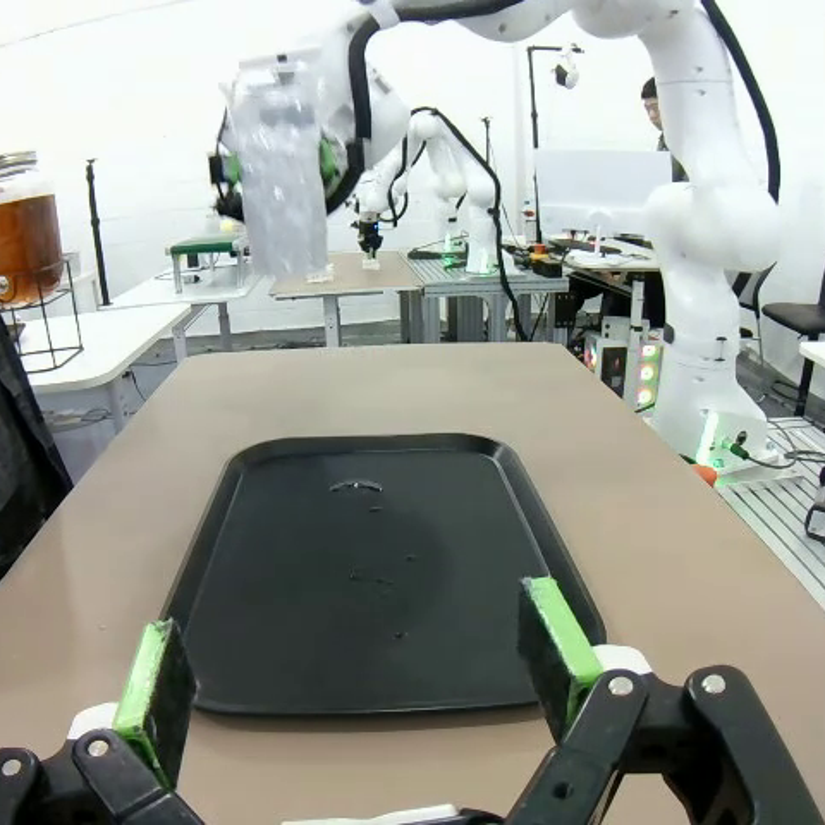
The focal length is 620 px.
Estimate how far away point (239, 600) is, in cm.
40.0
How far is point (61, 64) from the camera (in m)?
3.066
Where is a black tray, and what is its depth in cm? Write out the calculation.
Position in the image: (356, 566)
Edge pixels: (178, 581), (575, 568)
Size in pixels = √((575 − 178)² + (581 − 568)²) = 397 px
True size ≈ 26.6 cm
Distance = focal length × true size ÷ size in pixels = 620 × 26.6 ÷ 397 = 41.5 cm
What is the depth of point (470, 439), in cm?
58.3
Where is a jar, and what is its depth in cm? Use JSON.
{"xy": [12, 201], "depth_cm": 86.4}
